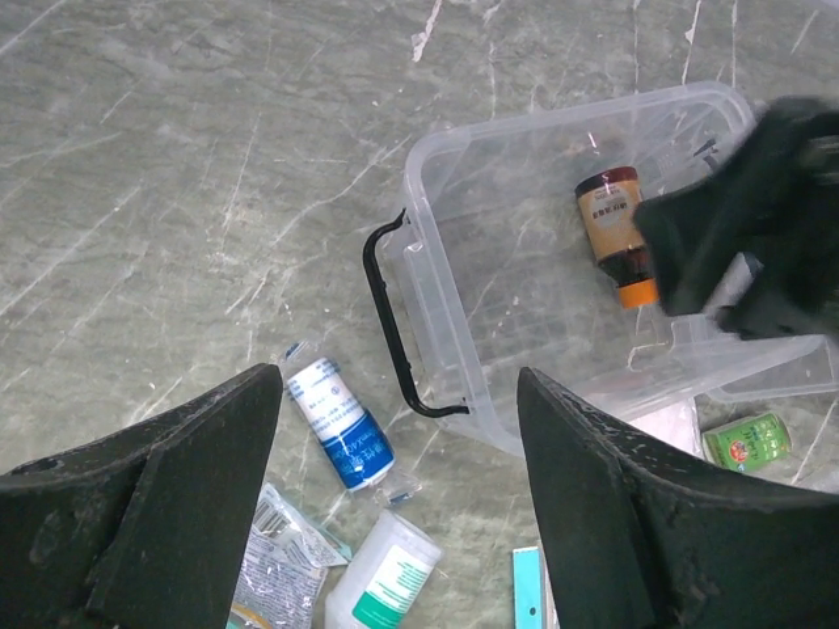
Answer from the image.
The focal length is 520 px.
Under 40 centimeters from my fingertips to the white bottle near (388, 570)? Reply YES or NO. YES
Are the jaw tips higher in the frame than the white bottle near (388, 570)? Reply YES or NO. YES
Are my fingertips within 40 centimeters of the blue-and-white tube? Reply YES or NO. YES
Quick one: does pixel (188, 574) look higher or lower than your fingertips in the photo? lower
